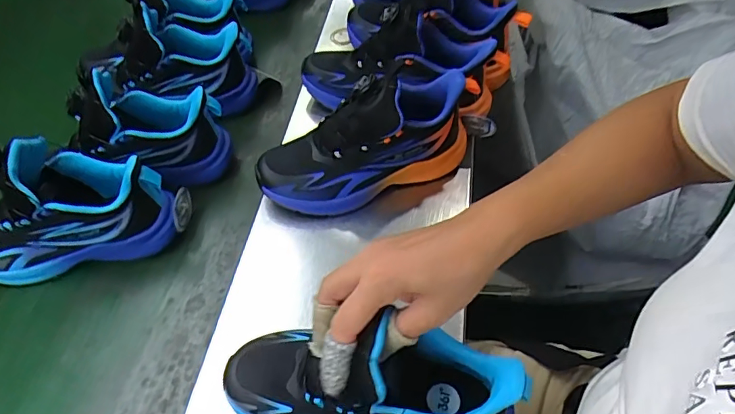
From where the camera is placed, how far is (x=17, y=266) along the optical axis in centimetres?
50.4

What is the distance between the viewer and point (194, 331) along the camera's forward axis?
492 mm

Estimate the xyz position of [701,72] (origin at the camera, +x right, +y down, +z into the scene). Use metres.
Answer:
(0.218, -0.088, 0.319)

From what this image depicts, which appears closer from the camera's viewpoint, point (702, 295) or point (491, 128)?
point (702, 295)

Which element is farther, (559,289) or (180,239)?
(559,289)

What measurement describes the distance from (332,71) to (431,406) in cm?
40.6

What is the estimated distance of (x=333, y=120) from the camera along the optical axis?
1.705 feet

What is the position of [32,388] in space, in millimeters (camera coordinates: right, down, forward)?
(-310, 168, 452)

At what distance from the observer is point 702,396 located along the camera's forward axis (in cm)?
21.0

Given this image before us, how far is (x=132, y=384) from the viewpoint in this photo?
1.510ft

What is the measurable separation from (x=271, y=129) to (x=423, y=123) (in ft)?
0.829

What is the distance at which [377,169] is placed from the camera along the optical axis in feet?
1.723

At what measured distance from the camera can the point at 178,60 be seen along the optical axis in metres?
0.588

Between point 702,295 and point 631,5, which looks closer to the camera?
point 702,295

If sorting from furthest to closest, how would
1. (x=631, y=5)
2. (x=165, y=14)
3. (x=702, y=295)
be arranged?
(x=631, y=5) > (x=165, y=14) > (x=702, y=295)

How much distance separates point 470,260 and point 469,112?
0.331 meters

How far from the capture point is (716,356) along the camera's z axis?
215mm

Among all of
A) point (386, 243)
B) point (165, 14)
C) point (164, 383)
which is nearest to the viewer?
point (386, 243)

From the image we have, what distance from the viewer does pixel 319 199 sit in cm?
52.7

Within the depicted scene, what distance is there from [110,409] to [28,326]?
131mm

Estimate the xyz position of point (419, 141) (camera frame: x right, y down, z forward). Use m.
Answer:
(0.056, -0.070, 0.521)

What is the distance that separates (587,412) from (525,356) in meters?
0.155

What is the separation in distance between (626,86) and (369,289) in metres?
0.924
